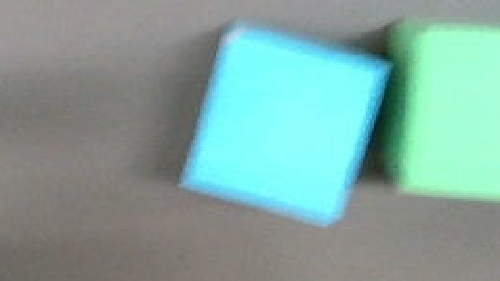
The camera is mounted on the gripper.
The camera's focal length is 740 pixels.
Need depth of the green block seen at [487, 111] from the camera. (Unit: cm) Its depth is about 26.1 cm.
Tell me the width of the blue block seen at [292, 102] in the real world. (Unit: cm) Somewhere near 6.1 cm.
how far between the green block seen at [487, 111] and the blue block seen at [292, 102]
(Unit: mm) About 68 mm, straight-line.
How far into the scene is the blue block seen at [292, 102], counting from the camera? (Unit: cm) Maybe 26.9 cm.
